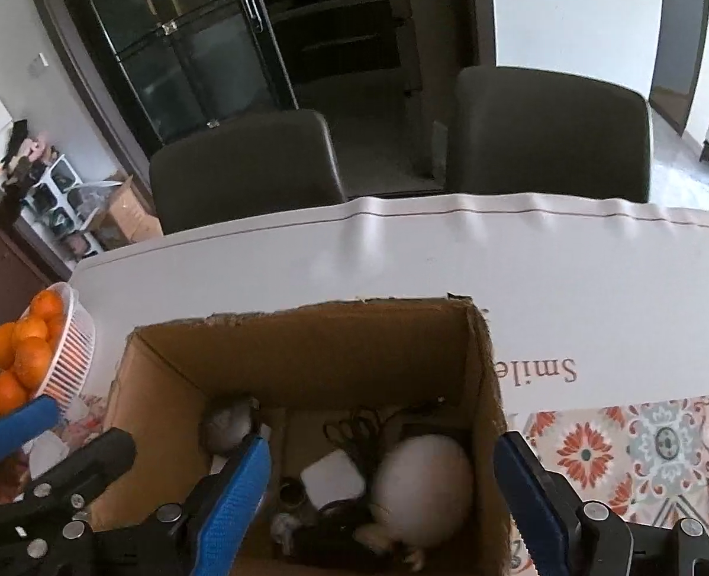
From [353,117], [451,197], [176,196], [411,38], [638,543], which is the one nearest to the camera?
[638,543]

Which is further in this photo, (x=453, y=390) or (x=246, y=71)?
(x=246, y=71)

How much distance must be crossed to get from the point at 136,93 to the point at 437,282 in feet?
5.179

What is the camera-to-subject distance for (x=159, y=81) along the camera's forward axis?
119.0 centimetres

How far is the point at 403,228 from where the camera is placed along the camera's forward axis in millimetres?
446

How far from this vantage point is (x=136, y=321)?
18.31 inches

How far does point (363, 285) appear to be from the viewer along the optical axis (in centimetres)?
40.4

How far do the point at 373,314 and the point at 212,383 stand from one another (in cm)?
16.7

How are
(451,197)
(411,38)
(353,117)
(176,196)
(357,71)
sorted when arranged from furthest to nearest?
(357,71)
(353,117)
(411,38)
(176,196)
(451,197)

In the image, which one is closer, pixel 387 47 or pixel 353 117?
pixel 353 117

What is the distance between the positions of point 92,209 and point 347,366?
1.718 metres

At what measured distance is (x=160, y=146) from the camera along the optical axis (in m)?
1.439

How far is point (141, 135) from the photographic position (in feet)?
4.497

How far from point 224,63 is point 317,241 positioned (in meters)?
1.167

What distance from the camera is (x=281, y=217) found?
517mm

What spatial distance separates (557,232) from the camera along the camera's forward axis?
394 millimetres

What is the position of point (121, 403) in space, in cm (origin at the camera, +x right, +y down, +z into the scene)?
(-16.0, 7.1, 20.1)

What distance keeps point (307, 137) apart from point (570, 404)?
1.543 ft

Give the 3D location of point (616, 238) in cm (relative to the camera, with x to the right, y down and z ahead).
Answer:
(32.5, -7.6, 37.1)

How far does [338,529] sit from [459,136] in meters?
0.599

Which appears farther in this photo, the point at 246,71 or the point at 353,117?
the point at 353,117

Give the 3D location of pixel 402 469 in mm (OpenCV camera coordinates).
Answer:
(28, 110, 201)

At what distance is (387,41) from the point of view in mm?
2473
